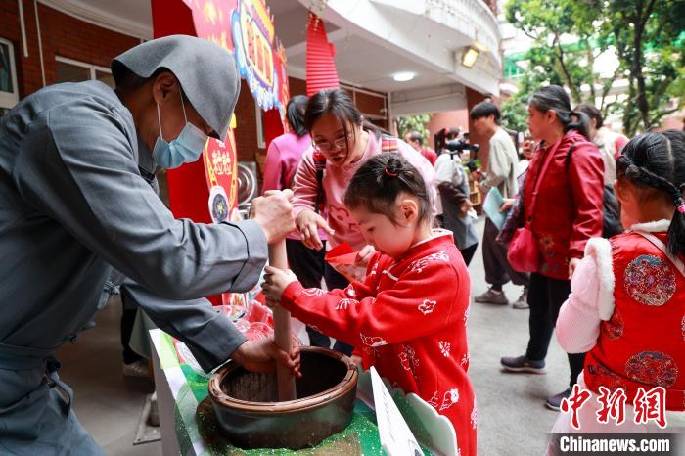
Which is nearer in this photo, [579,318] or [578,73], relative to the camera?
[579,318]

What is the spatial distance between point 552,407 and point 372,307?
2058 millimetres

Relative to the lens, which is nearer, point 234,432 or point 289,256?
point 234,432

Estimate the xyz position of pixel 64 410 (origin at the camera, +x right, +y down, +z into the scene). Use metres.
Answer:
(-0.69, 0.45, 1.20)

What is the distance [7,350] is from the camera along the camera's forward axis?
98 centimetres

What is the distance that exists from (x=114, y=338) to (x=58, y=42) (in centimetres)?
322

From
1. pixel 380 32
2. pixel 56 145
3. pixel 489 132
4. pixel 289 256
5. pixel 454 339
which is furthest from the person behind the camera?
pixel 380 32

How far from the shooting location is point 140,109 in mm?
1146

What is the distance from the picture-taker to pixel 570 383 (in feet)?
8.63

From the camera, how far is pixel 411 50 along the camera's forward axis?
26.5 ft

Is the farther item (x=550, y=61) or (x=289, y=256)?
(x=550, y=61)

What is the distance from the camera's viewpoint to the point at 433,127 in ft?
65.1

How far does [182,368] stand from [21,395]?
1.64 ft

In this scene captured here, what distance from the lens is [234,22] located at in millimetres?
2645

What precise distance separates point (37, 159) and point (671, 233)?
159 cm

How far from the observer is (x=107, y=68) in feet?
18.9

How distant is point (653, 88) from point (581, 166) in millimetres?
9245

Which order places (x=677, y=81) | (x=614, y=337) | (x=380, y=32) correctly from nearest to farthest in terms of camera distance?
1. (x=614, y=337)
2. (x=380, y=32)
3. (x=677, y=81)

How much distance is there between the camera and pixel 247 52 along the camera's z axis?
2914 mm

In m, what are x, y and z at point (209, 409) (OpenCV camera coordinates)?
(-0.32, 0.44, 1.18)

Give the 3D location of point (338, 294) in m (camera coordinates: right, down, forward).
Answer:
(-0.01, 0.19, 1.41)

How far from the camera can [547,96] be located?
2.56 m

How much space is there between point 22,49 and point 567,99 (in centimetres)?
495
